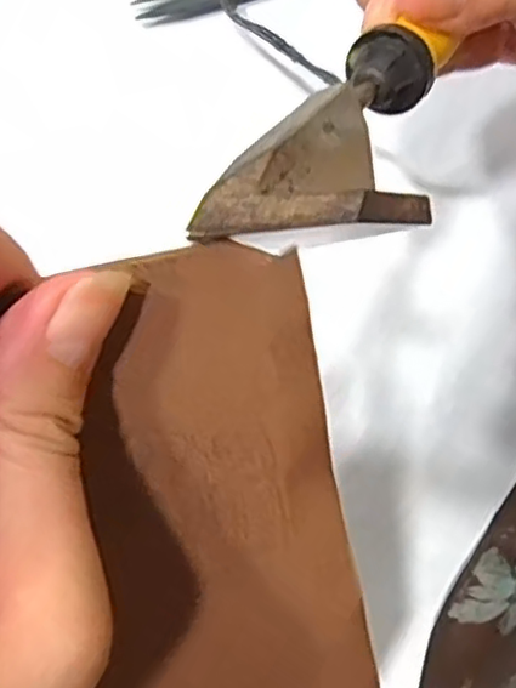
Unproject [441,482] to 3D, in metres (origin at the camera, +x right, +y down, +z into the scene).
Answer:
(0.084, 0.063, 0.351)

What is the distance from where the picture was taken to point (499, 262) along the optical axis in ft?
1.195

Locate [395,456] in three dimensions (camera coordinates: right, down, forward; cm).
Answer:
(6.4, 5.2, 35.6)

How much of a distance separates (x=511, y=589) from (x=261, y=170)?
0.746 feet

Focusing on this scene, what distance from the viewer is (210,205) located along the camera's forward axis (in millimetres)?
135

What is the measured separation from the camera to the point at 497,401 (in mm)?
353

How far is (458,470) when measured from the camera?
0.351 metres

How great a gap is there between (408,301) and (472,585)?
132 mm

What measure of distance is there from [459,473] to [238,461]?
0.220m

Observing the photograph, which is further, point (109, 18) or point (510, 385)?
point (109, 18)

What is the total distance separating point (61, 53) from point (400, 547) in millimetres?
299

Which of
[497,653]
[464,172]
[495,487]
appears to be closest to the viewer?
[497,653]

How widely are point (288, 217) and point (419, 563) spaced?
246mm

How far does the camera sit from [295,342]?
0.149 m

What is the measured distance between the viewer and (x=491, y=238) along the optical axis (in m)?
0.367

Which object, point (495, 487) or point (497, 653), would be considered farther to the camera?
point (495, 487)

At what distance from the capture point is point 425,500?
34.9cm

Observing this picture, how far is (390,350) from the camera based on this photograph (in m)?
0.365

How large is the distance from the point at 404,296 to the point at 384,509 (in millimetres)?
100

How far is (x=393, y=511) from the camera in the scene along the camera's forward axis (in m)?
0.349

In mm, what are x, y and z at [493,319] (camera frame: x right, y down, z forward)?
(111, -11, 359)

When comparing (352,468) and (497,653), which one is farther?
(352,468)

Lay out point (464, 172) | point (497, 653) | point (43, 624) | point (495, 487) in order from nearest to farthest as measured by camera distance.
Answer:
point (43, 624), point (497, 653), point (495, 487), point (464, 172)
